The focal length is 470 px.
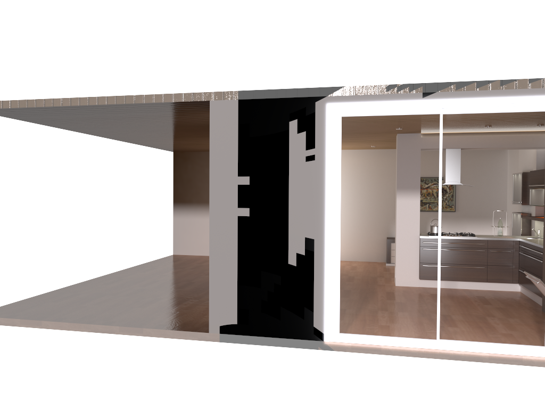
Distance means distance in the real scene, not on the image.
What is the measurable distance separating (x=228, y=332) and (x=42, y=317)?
2.57 metres

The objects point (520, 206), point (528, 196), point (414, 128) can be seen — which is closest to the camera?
point (414, 128)

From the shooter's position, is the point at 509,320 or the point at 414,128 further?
the point at 414,128

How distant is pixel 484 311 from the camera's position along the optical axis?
21.7 ft

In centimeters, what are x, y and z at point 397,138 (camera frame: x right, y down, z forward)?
(222, -117, 834)

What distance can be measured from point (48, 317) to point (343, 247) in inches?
280

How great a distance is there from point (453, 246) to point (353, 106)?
4.14 meters

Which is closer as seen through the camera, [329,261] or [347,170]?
[329,261]

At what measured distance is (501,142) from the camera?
799cm

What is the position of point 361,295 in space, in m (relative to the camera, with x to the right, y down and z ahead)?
(1.43, 1.46, 7.62)

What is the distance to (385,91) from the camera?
5.03 m

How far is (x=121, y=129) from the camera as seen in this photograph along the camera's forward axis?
796cm

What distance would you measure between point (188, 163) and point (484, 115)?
780 centimetres

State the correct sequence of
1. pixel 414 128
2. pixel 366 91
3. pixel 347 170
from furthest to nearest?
pixel 347 170, pixel 414 128, pixel 366 91

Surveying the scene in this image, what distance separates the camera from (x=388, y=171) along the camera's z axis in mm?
11243

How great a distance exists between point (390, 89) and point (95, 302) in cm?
511

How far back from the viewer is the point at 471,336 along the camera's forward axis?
5.45 meters

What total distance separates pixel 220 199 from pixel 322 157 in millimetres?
1270

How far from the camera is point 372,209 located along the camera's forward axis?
1134 centimetres

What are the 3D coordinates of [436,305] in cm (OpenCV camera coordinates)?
(241, 149, 695)

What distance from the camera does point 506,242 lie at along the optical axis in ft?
26.0

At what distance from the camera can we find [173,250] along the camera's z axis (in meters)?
12.5

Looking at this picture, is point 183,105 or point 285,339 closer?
point 285,339
